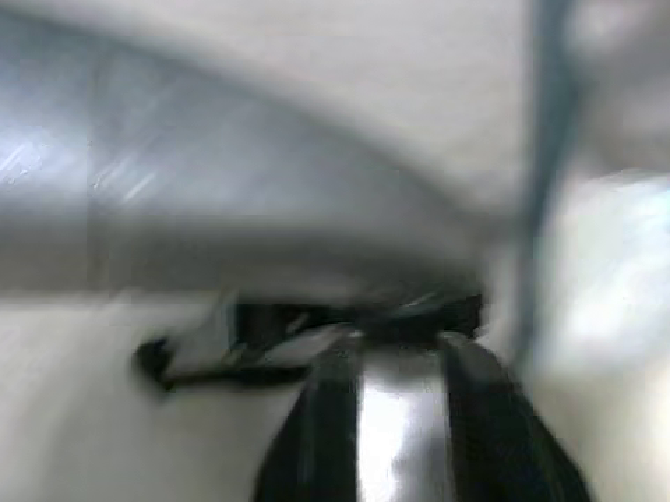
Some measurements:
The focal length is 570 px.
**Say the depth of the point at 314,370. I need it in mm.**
Its depth is about 89 mm.

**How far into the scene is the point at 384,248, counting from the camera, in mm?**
The point at 384,248 sits about 173 mm away.

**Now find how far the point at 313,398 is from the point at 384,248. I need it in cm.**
~9.5 cm

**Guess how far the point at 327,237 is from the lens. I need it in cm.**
Its depth is about 17.3 cm.

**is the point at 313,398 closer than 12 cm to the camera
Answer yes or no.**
yes

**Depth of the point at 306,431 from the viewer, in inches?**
The point at 306,431 sits about 3.0 in away.

